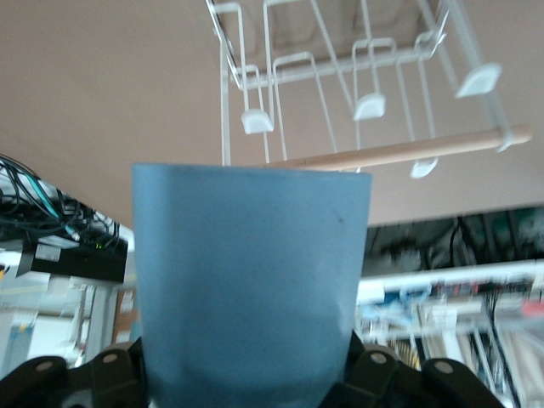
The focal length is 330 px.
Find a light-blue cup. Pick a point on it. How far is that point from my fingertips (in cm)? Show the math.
Where the fingertips would meet: pixel (253, 332), depth ≈ 16.4 cm
Light-blue cup: pixel (250, 252), depth ≈ 8.5 cm
Forward = object depth − fingertip depth = 8.5 − 16.4 = -7.9 cm
Right of the fingertips ≈ 0.4 cm
Down from the fingertips ≈ -5.1 cm
Distance = √(forward² + right² + down²) = √((-7.9)² + 0.4² + (-5.1)²) = 9.4 cm
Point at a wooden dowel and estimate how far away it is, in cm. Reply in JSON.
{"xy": [488, 139], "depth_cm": 24.0}
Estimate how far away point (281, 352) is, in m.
0.09
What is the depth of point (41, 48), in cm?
34.2
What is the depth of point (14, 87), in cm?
38.8
